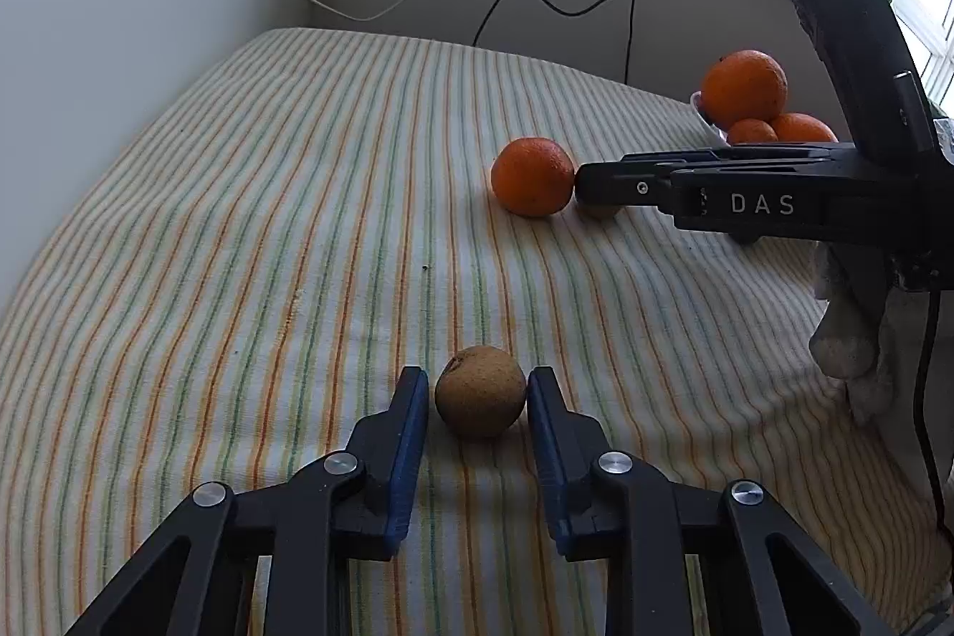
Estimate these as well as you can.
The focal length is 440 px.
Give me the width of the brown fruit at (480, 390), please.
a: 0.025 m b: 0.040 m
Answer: a
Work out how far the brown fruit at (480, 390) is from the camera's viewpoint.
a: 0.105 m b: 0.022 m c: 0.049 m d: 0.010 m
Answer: a
